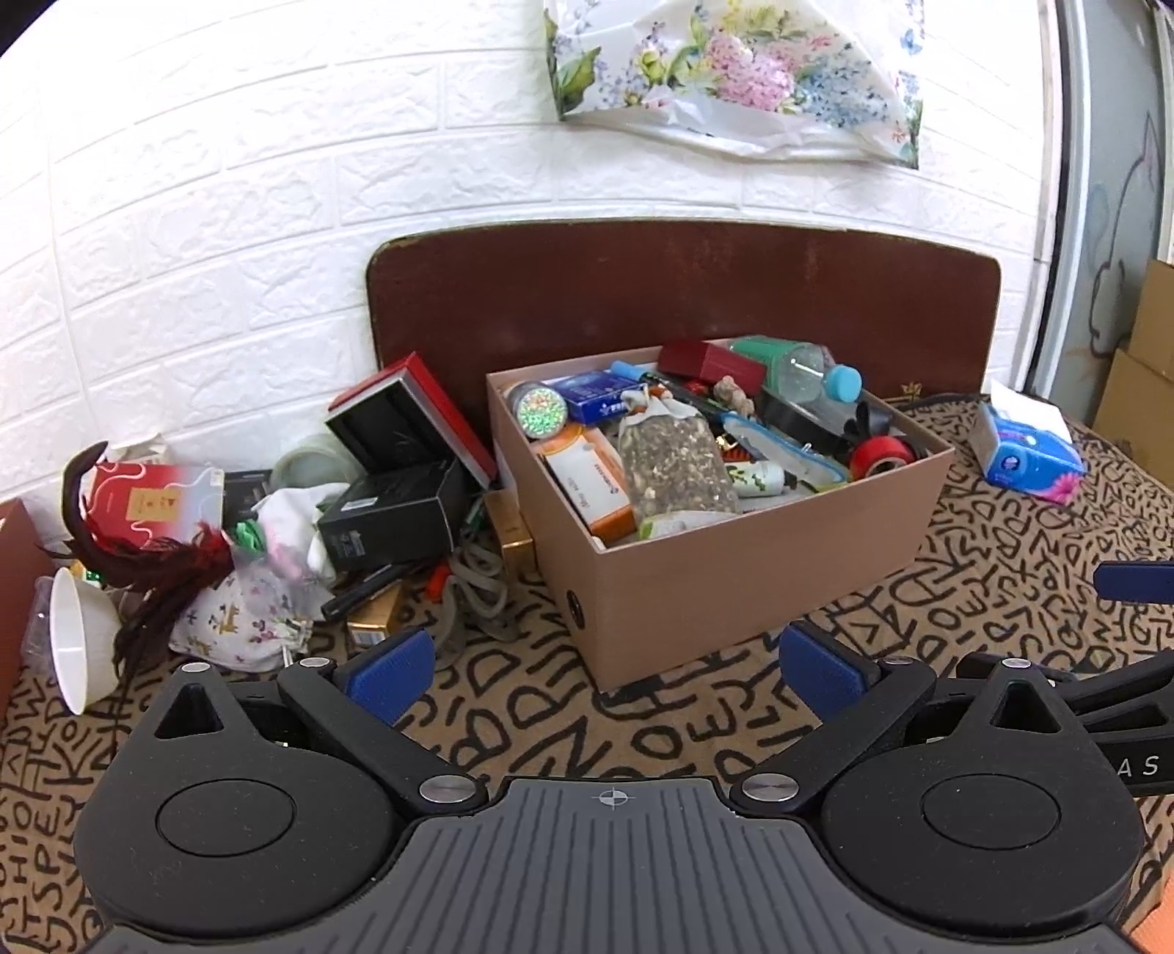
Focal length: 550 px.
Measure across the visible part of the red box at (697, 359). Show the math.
True size ≈ 10.2 cm
Edges: (661, 349), (764, 379)
Size in the image = sqrt((764 - 661)^2 + (379 - 349)^2) = 107 px
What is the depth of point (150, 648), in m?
0.310
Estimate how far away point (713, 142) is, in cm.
44.4
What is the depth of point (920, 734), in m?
0.080
